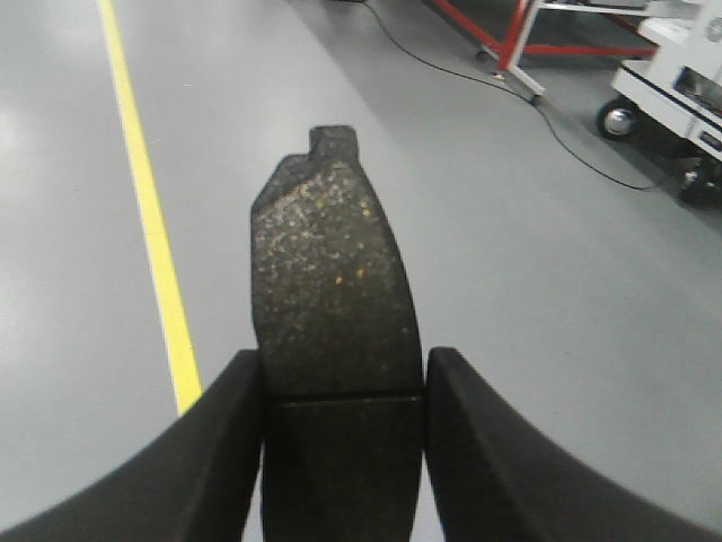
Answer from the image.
**Distance of the white wheeled cart from the lens? A rough figure will do. Write numbers in words. Don't guess: give can't see it if it isn't shown.**
two thousand two hundred ninety-nine millimetres

